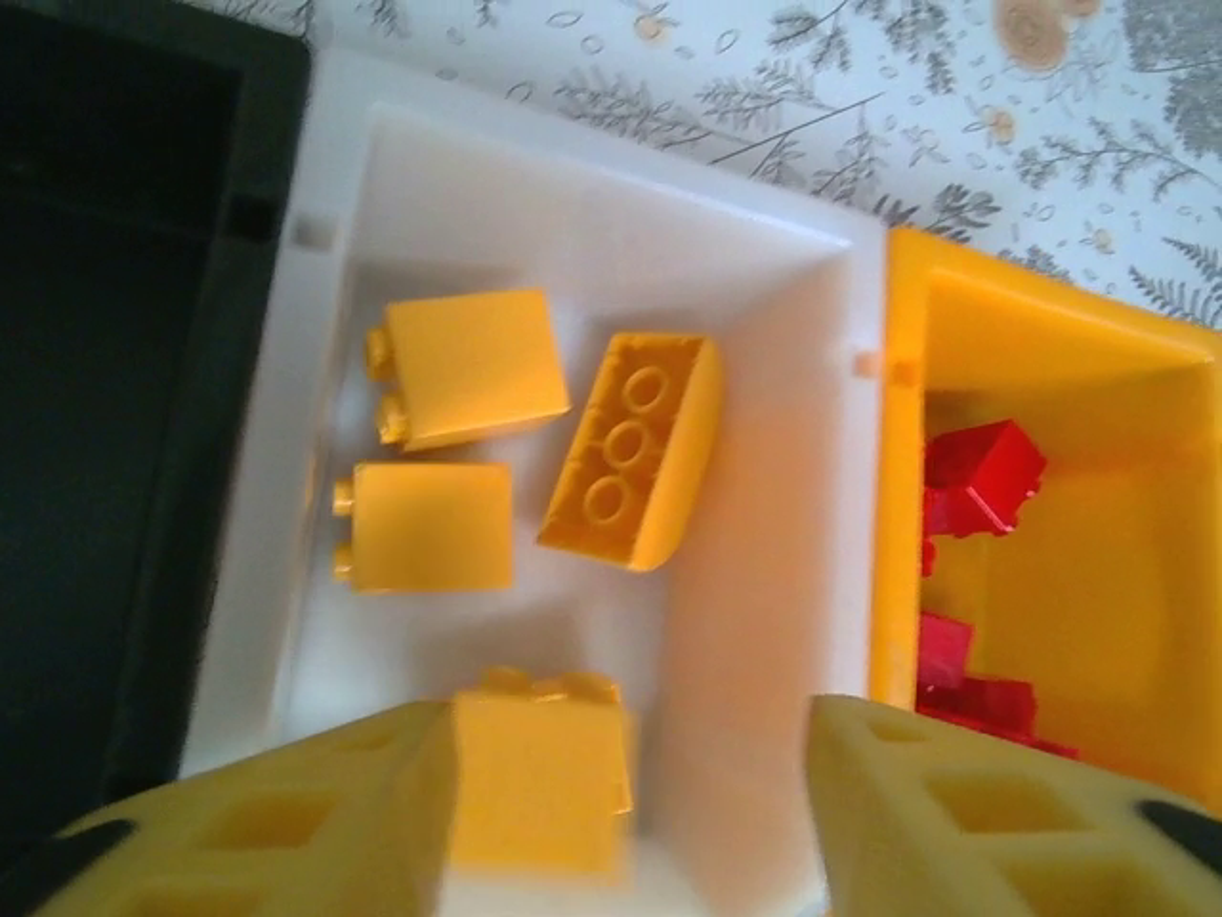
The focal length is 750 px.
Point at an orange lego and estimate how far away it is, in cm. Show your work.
Position in the image: (646, 430)
Endpoints: (602, 559), (680, 335)
Apparent span = √((680 − 602)² + (559 − 335)²) = 237 px
Physical span ≈ 6.2 cm
Depth = focal length × physical span ÷ apparent span = 750 × 6.2 ÷ 237 = 19.6 cm
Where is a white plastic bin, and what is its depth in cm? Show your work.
Position in the image: (434, 190)
Endpoints: (242, 453), (870, 576)
Apparent span = √((870 − 242)² + (576 − 453)²) = 640 px
Physical span ≈ 11.9 cm
Depth = focal length × physical span ÷ apparent span = 750 × 11.9 ÷ 640 = 13.9 cm
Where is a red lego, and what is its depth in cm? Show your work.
Position in the image: (982, 469)
Endpoints: (985, 426), (985, 530)
Apparent span = 530 − 426 = 104 px
Physical span ≈ 3.3 cm
Depth = focal length × physical span ÷ apparent span = 750 × 3.3 ÷ 104 = 23.8 cm
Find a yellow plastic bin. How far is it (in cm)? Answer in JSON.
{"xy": [1093, 602], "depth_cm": 22.3}
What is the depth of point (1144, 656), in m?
0.207
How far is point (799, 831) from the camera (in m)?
0.147
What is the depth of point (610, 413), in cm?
20.2
